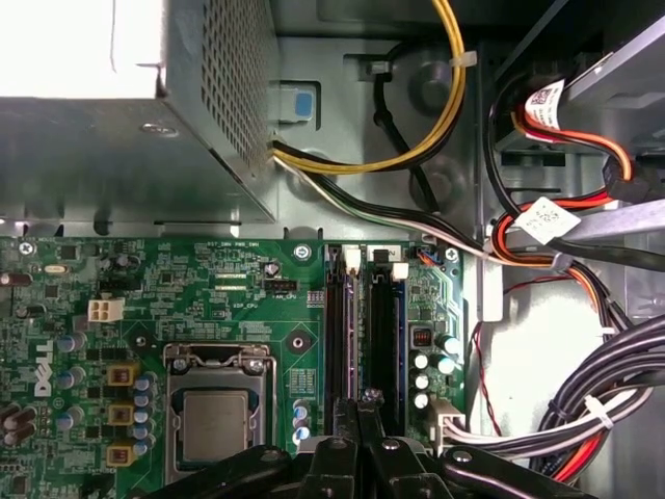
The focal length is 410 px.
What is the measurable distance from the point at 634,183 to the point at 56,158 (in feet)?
0.52

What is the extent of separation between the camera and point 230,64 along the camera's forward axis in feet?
0.33

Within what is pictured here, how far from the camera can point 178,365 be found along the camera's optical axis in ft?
0.63

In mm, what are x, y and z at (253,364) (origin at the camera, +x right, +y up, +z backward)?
(-37, -52, -195)

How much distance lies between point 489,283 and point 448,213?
0.04m

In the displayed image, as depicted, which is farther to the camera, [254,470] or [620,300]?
[620,300]

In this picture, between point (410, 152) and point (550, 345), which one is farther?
point (550, 345)

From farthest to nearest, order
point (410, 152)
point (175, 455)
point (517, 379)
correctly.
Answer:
point (517, 379), point (175, 455), point (410, 152)

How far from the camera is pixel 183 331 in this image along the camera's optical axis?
197 mm

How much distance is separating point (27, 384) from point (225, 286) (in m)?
0.10

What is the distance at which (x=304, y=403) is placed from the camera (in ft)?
0.64

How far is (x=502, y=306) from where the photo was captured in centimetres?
21.6

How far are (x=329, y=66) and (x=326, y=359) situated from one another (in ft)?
0.49

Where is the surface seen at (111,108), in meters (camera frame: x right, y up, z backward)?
(-0.034, 0.022, -0.063)

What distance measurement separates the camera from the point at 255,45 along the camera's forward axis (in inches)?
5.50

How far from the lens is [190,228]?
0.20m

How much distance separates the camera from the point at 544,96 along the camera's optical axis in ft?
0.48

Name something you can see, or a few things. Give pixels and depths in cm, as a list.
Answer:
- processor socket (215, 416): 19.0 cm
- green motherboard (207, 291): 19.8 cm
